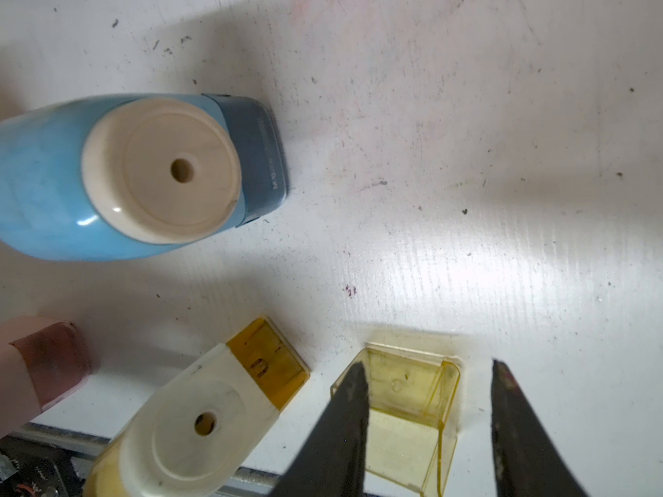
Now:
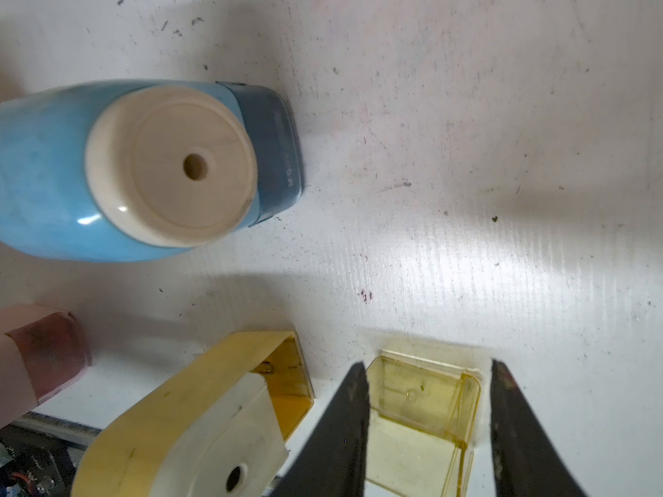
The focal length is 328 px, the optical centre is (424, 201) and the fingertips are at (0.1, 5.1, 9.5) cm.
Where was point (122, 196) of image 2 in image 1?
[116, 197]
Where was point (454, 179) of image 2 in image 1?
[426, 176]
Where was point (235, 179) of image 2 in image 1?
[220, 181]
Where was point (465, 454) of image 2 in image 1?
[443, 435]
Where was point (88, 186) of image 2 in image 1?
[85, 190]
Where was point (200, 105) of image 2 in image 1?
[186, 114]
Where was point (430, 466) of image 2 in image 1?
[415, 451]
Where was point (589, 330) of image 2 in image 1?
[557, 312]
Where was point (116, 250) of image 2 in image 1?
[113, 247]
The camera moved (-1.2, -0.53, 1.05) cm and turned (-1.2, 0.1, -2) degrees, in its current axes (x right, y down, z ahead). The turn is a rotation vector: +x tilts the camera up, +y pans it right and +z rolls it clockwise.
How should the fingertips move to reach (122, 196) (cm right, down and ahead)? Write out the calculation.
Match in image 1: (116, 197)
Lens distortion: small
Corrected for the turn = (116, 197) rotated by (1.2, -0.1, 2) degrees = (115, 179)
Disparity in y = 179 - 196 = -17 px
Pixels from centre = 179 - 201 = -22 px
Depth = (focal length · move down - pixels from centre · move ahead) / disparity = (328 · (-0.53) - (-22) · 1.05) / (-17) = (-173.84 - (-23.1)) / (-17) = -150.74 / (-17) = 8.9 cm
Right of the camera = (x - centre x) · depth / focal length = (122 - 424) · 8.9 / 328 = -8.2 cm
Down from the camera = (y - centre y) · depth / focal length = (196 - 201) · 8.9 / 328 = -0.1 cm
From the fingertips = (right, down, depth) - fingertips = (-8.2, -0.1, 8.9) - (0.1, 5.1, 9.5) = (-8.3, -5.2, -0.6) cm
If I closed now, would that point be between the fingertips? no
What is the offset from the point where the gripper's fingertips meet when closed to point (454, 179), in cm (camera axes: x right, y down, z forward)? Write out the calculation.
Match in image 1: (426, 176)
Lens distortion: small
Corrected for the turn = (426, 176) rotated by (1.2, -0.1, 2) degrees = (426, 169)
Disparity in x = 426 - 454 = -28 px
Pixels from centre = 426 - 424 = 2 px
Depth = (focal length · move right - pixels from centre · move ahead) / disparity = (328 · (-1.2) - 2 · 1.05) / (-28) = (-393.6 - 2.1) / (-28) = -395.7 / (-28) = 14.1 cm
Right of the camera = (x - centre x) · depth / focal length = (454 - 424) · 14.1 / 328 = 1.3 cm
Down from the camera = (y - centre y) · depth / focal length = (179 - 201) · 14.1 / 328 = -0.9 cm
From the fingertips = (right, down, depth) - fingertips = (1.3, -0.9, 14.1) - (0.1, 5.1, 9.5) = (1.2, -6.0, 4.6) cm
If I closed now, would that point be between the fingertips? no
